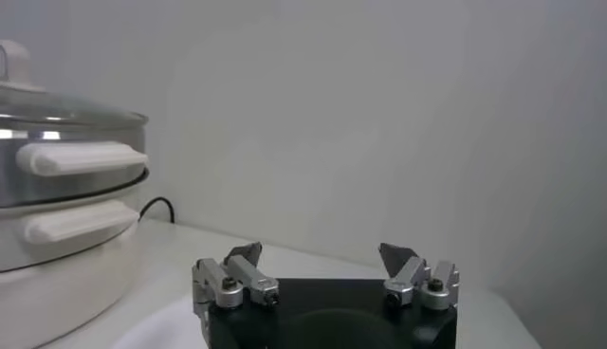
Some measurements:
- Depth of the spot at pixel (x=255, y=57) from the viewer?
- 0.541 meters.
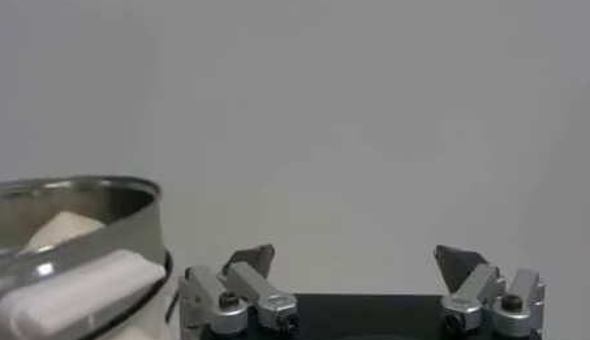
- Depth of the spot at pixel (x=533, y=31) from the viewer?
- 0.410 meters.
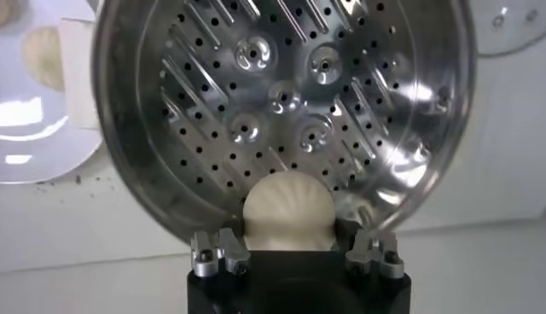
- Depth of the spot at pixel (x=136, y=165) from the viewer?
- 0.228 meters.
